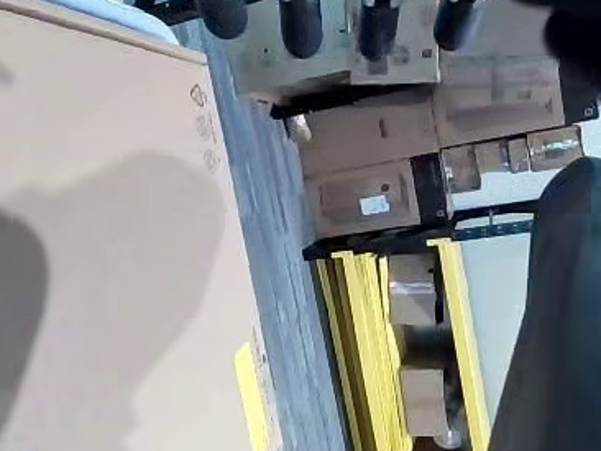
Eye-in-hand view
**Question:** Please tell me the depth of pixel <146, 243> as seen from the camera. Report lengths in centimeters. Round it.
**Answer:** 32 cm, roughly.

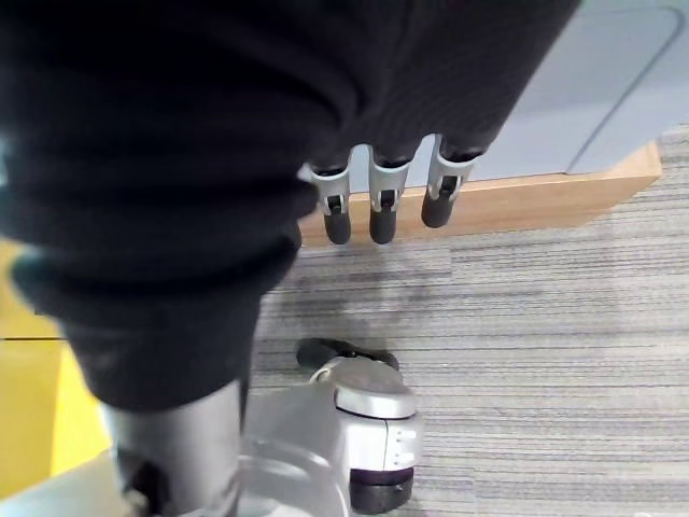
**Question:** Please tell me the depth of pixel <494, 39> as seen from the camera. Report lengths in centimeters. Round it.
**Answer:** 6 cm, roughly.

